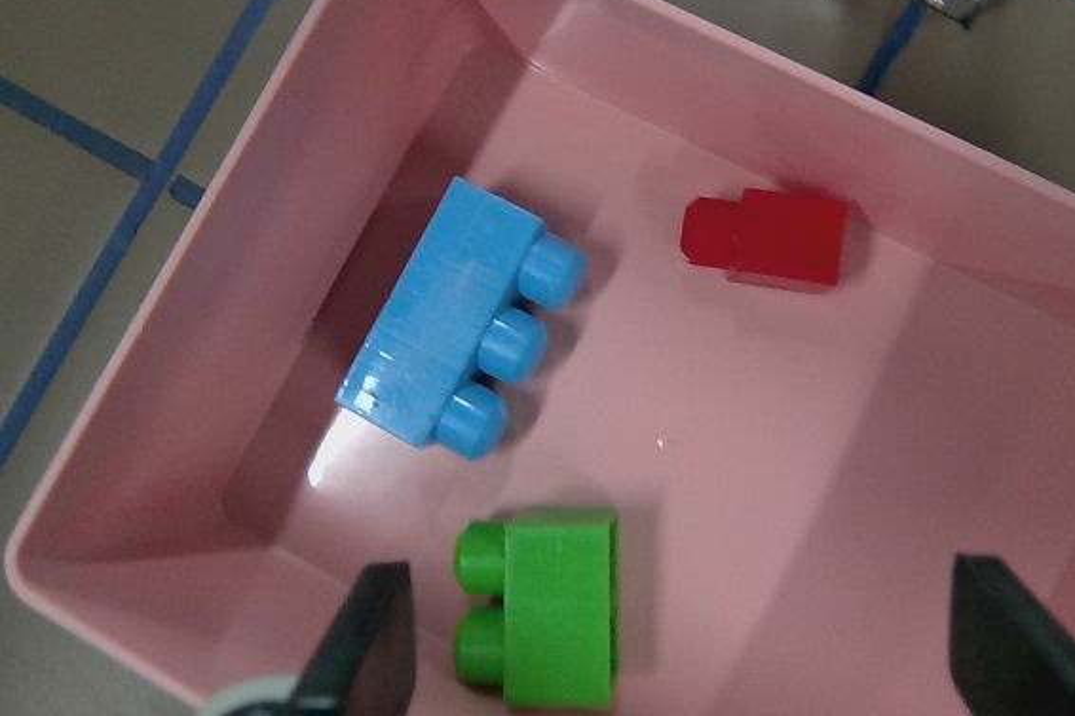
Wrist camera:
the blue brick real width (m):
0.061
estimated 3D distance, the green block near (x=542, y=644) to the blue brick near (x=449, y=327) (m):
0.121
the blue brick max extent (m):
0.097
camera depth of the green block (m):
0.323
